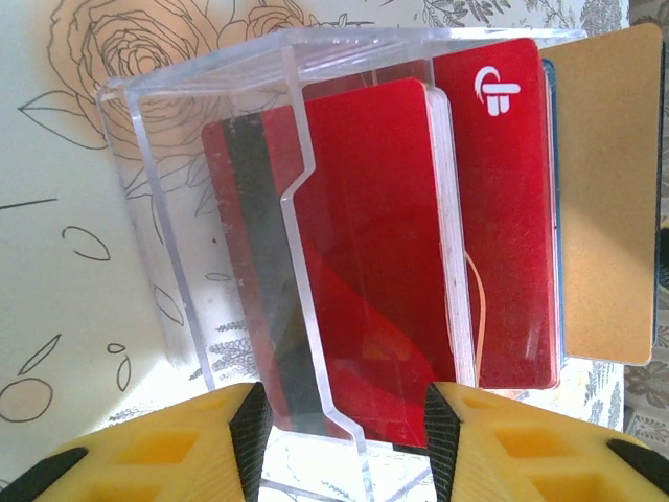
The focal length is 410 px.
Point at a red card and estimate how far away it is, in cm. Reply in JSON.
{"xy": [493, 84], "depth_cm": 9.5}
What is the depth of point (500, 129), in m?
0.10
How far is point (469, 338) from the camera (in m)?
0.10
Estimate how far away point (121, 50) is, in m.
0.09
